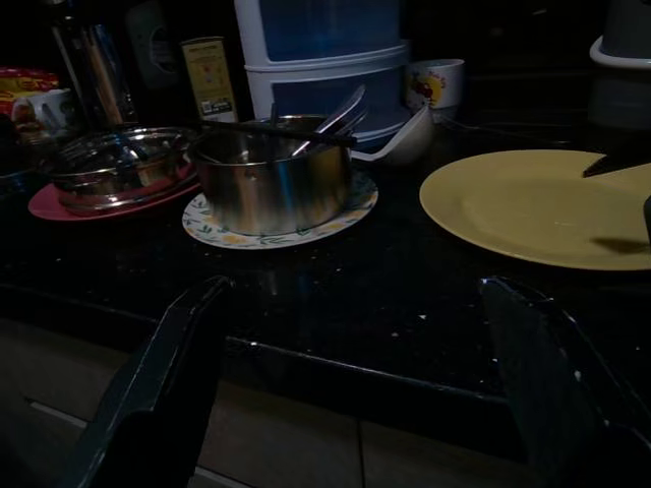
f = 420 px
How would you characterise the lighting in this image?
The lighting is dim, leaving much of the scene in shadow.
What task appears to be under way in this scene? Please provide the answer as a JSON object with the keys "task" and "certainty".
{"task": "handling kitchenware on a countertop", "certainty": "low"}
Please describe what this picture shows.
The picture shows a dimly lit black countertop holding a metal pot with utensils on a patterned plate, a yellow plate, a metal vessel on a reddish plate, and various containers behind them, with dark gripper fingers in the foreground.
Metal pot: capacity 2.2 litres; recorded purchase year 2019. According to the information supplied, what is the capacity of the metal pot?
The capacity of the metal pot is 2.2 litres.
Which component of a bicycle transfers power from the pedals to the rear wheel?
The chain.
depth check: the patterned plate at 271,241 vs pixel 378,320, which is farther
patterned plate at 271,241
